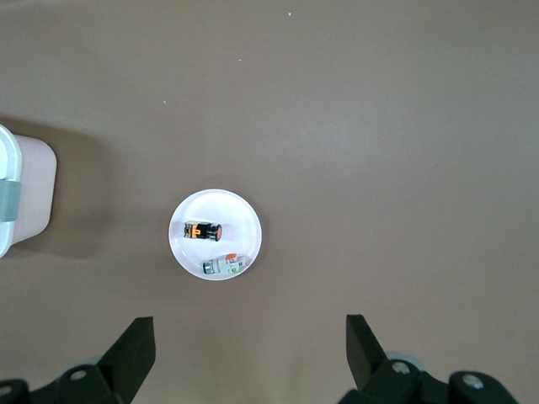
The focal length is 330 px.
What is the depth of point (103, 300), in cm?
67.6
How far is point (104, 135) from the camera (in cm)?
64.2
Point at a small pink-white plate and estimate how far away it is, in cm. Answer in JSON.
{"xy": [244, 220], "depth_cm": 65.4}
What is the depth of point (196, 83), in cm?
63.3
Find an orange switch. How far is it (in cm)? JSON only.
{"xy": [202, 231], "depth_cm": 62.0}
